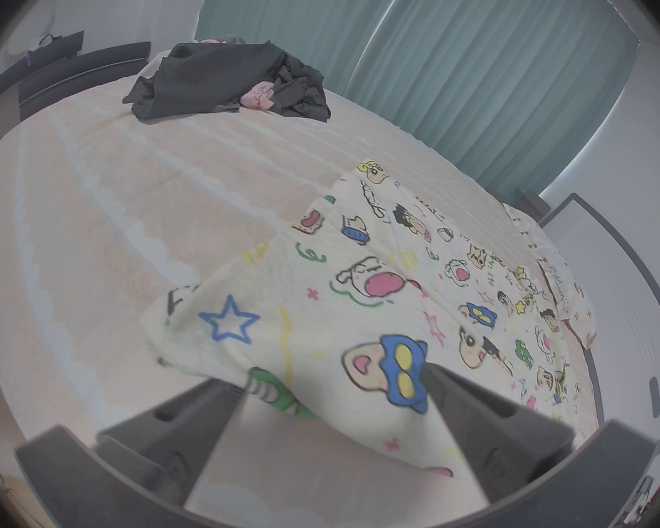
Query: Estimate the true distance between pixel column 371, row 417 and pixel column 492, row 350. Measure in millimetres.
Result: Measured point to point, pixel column 371, row 417 and pixel column 492, row 350 are 141 mm apart.
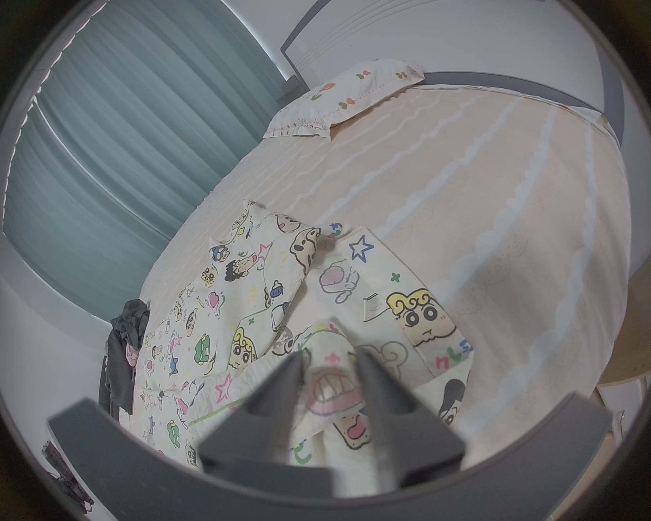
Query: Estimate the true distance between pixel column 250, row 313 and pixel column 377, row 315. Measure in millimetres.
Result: Measured point to point, pixel column 250, row 313 and pixel column 377, row 315 are 143 mm apart.
